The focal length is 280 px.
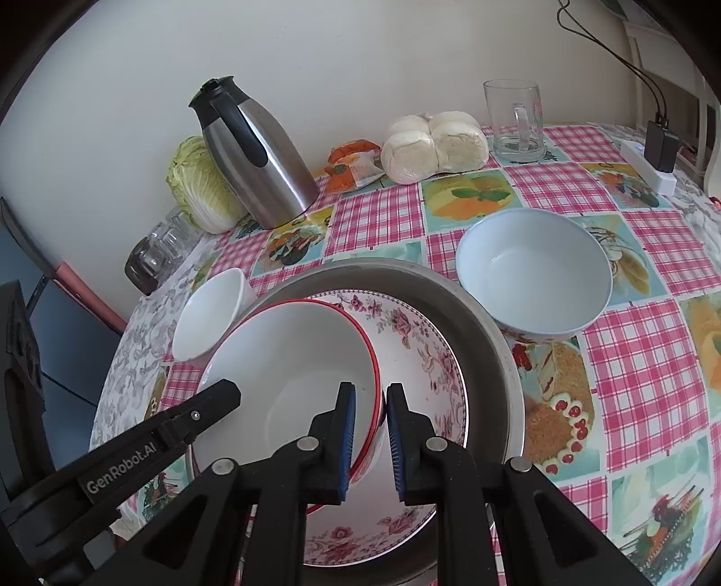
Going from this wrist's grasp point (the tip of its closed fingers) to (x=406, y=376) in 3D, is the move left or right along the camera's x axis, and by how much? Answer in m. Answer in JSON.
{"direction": "right", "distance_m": 0.025}

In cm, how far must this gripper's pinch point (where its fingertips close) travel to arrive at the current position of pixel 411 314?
6.1

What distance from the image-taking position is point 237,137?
26.8cm

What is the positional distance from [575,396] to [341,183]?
0.386 m

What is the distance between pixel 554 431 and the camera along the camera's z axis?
0.466 feet

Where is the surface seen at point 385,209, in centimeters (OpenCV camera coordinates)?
(2.5, -13.8, 33.4)

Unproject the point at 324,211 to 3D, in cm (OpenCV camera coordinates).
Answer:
(-6.2, -16.2, 39.7)

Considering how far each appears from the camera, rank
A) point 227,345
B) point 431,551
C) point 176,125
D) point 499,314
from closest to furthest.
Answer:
1. point 431,551
2. point 227,345
3. point 499,314
4. point 176,125

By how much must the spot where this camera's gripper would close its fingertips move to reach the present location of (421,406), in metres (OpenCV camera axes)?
(0.032, 0.016, 0.028)

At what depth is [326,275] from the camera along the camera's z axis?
0.707 ft

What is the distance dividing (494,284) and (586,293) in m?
0.072

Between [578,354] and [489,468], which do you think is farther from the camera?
[578,354]

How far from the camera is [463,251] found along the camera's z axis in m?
0.185

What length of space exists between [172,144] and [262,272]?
0.498 m

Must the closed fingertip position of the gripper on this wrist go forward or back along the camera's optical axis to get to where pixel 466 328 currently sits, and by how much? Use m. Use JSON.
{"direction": "forward", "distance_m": 0.019}

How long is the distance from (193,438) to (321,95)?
1.878 ft

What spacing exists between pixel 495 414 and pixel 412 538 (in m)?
0.073

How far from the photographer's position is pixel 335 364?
157 mm

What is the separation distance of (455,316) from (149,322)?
606 mm

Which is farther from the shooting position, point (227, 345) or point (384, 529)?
point (227, 345)

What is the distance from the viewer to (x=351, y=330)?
0.134 meters

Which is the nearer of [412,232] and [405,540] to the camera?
[405,540]

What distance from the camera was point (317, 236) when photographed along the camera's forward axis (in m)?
0.361

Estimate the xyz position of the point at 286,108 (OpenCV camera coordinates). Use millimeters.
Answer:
(-159, -421, 422)

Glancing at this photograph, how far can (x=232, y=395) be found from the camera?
14.4 cm

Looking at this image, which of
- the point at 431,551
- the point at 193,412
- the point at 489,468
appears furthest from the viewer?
the point at 193,412

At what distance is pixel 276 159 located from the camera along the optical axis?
0.354 m
